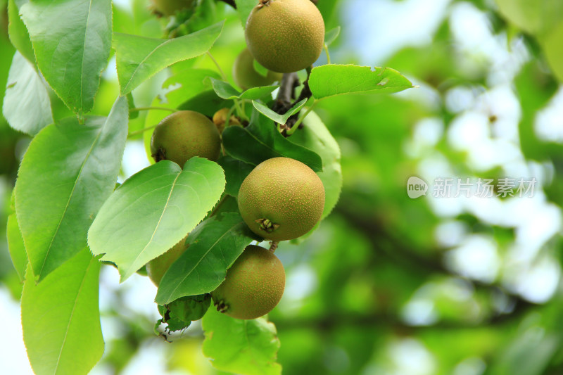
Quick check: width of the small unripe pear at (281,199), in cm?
3.9
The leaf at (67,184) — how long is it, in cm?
9.1
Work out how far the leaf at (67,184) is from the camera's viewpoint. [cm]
39.2
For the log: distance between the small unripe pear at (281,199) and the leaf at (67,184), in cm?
10.3
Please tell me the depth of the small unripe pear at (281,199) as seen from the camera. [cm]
36.7
